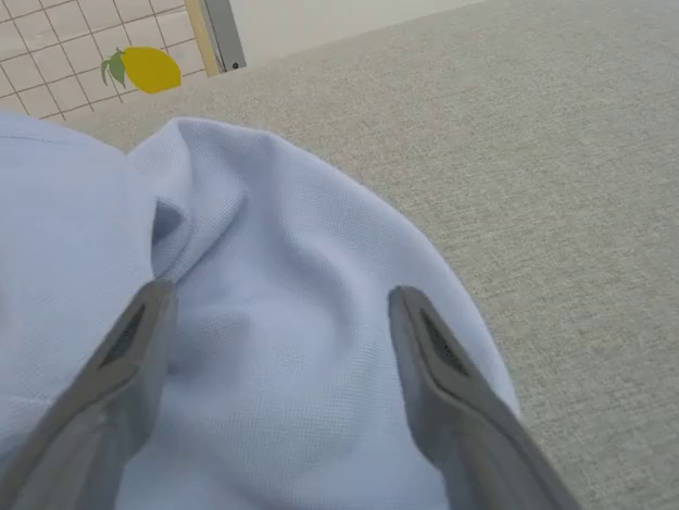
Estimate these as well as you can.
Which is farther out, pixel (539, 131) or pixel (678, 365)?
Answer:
Pixel (539, 131).
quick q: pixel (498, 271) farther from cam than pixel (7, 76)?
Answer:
No.
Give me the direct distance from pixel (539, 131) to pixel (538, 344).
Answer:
Roughly 117mm.
